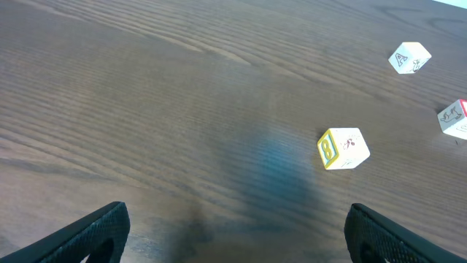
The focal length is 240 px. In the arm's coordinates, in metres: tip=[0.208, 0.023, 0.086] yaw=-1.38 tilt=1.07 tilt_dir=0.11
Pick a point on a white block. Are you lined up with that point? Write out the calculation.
White block: at (453, 116)
Where the gripper would land if lowered vertically: (214, 251)
Gap right in the image ≈ 0.263 m
Gap up in the image ≈ 0.141 m
Image right, in the arm's axes = (cos(yaw), sin(yaw)) = (cos(-1.38), sin(-1.38)) = (0.190, -0.982)
Image up, in the arm's axes = (-sin(yaw), cos(yaw)) = (0.982, 0.190)
Move = gap right × image right + gap up × image up = 0.263 × (0.190, -0.982) + 0.141 × (0.982, 0.190) = (0.188, -0.231) m
Goal = tip + move = (0.208, 0.023) + (0.188, -0.231) = (0.396, -0.208) m
Length of the move = √(0.188² + (-0.231)²) = 0.298 m
Lined up (within 0.02 m)? 0.298 ≥ 0.02, so no
